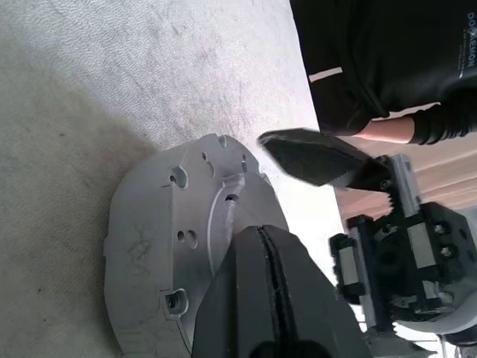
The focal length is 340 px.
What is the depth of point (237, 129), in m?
0.236
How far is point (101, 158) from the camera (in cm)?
11.7
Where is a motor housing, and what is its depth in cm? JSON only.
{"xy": [140, 283], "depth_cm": 9.2}
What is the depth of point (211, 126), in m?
0.201
